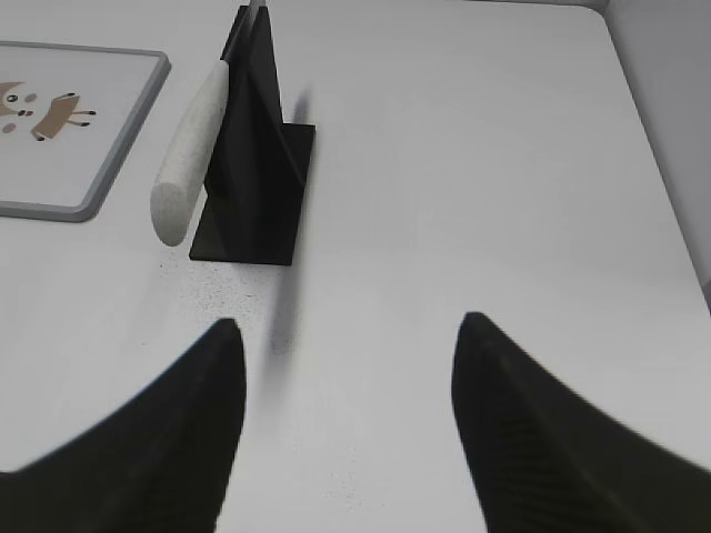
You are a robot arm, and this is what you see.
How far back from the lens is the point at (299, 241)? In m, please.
0.428m.

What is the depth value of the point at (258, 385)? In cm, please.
It's 35.7cm away.

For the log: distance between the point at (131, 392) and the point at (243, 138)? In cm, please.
I'd say 18.1cm.

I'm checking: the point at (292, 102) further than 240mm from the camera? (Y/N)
Y

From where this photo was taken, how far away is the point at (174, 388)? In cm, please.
8.8cm, roughly.

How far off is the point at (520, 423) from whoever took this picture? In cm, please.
Somewhere near 8.2cm.

